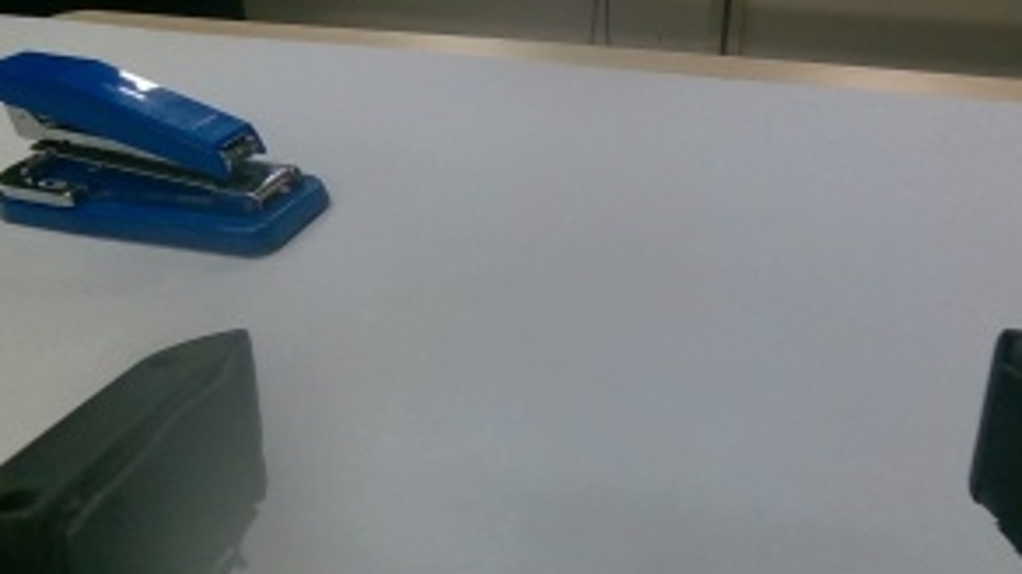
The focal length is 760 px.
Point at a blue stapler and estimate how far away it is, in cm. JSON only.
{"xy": [141, 173], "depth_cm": 28.9}
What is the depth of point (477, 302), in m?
0.248
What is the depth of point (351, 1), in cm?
157.7
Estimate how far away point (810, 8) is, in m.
1.395
